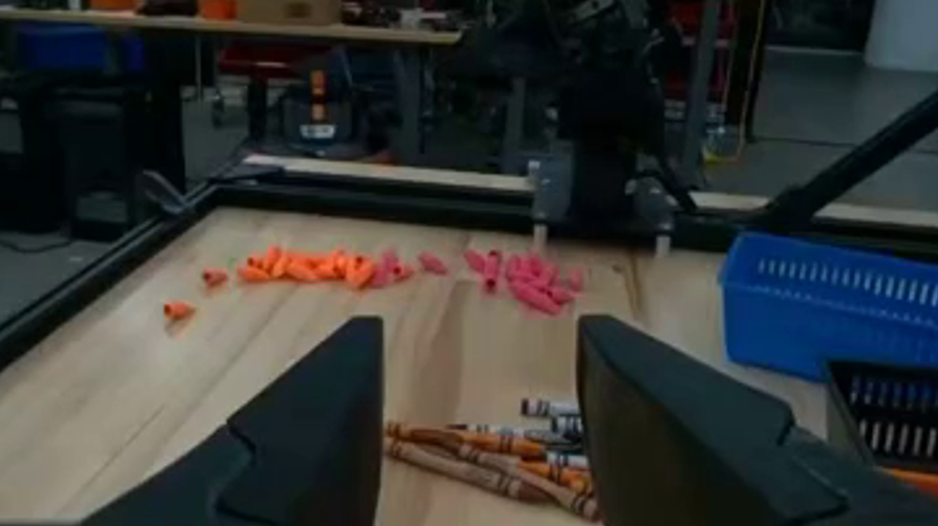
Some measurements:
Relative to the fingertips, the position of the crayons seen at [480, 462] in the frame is lower.
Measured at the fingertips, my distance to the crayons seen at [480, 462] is 34.7 cm.
